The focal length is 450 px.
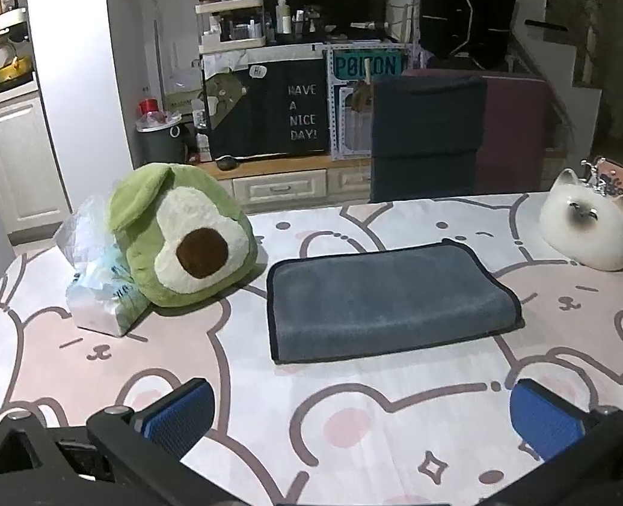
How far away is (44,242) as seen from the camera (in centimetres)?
233.6

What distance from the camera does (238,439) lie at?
409mm

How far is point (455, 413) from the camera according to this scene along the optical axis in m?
0.413

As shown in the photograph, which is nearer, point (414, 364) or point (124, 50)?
point (414, 364)

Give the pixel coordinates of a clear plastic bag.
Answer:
(98, 273)

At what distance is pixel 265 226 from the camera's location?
0.745m

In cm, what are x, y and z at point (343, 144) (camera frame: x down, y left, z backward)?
(-55.9, -15.5, -226.6)

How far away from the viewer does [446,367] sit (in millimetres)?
467

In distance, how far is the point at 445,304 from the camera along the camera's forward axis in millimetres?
523

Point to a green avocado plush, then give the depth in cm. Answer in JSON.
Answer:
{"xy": [183, 243], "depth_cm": 55.2}

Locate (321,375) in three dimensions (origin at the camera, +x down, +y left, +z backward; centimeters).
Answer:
(13.2, -0.9, -47.2)

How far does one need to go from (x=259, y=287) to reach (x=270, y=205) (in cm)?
180.1

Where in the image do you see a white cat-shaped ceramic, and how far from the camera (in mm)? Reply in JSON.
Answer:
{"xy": [591, 231], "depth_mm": 570}

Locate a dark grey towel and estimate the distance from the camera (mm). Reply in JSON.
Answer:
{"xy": [389, 300], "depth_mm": 550}

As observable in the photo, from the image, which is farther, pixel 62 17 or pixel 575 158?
pixel 575 158

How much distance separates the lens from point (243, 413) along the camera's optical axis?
0.436 m

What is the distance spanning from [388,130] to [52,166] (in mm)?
1841

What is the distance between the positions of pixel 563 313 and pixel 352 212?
38.9 centimetres

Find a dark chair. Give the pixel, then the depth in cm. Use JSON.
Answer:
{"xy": [426, 137], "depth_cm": 135.9}

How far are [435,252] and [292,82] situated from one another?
5.672 ft

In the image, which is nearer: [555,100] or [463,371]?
[463,371]

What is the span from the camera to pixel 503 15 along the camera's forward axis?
1830mm

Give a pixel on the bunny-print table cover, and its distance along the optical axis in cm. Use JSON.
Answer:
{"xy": [363, 417], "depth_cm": 42.1}
